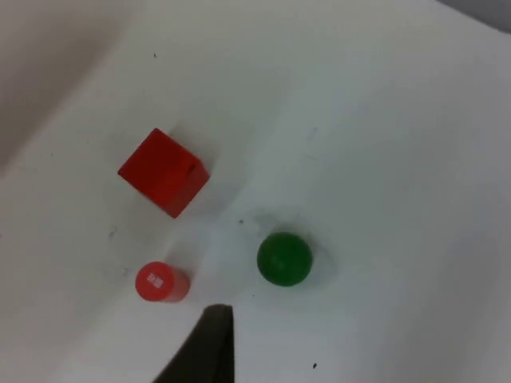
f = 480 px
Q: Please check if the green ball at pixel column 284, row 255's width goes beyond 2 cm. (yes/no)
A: yes
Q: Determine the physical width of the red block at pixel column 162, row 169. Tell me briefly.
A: 6.3 cm
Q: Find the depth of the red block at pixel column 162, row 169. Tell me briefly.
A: About 38.7 cm from the camera.
